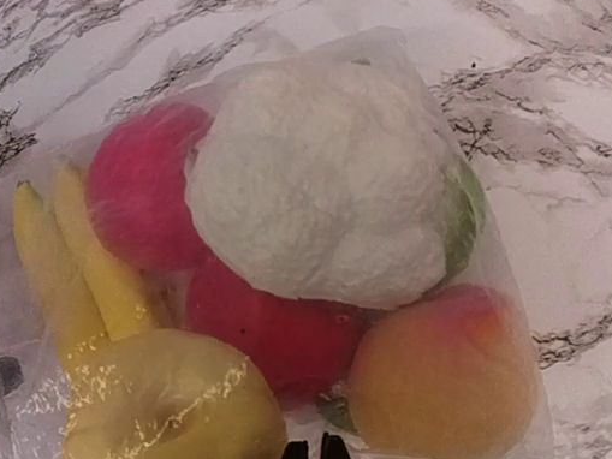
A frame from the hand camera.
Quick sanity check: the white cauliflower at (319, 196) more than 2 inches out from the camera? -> yes
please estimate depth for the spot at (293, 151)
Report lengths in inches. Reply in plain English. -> 4.9 inches.
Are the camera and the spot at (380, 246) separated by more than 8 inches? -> no
